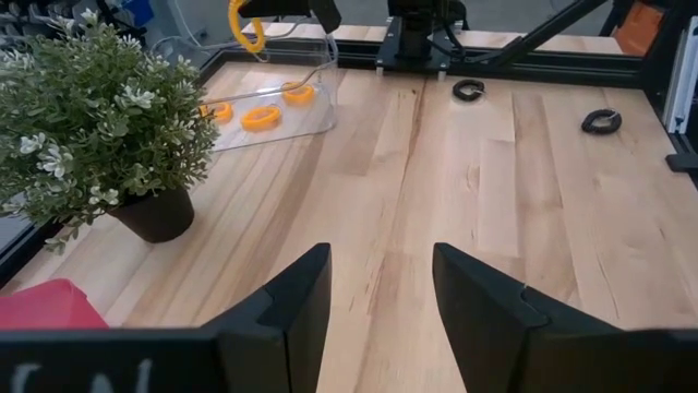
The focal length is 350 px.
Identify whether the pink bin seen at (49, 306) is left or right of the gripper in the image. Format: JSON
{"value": "left"}
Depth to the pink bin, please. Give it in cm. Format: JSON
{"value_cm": 30.4}
